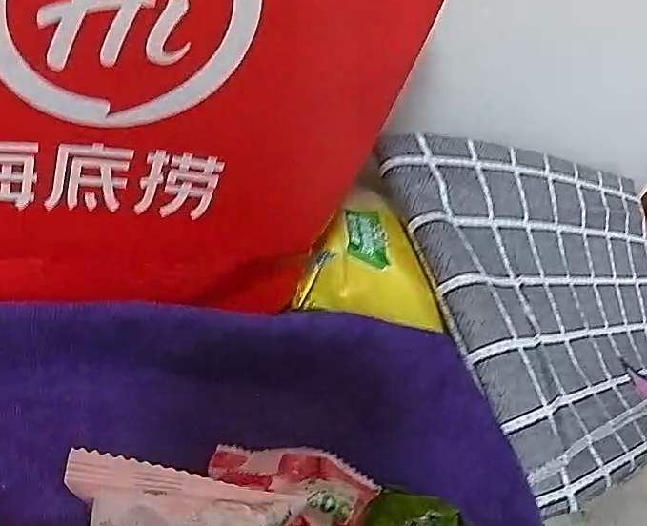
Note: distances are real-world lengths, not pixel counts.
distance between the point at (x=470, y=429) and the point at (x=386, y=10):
0.191 metres
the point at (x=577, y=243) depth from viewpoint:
0.436 metres
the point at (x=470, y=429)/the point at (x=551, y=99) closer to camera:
The point at (x=470, y=429)
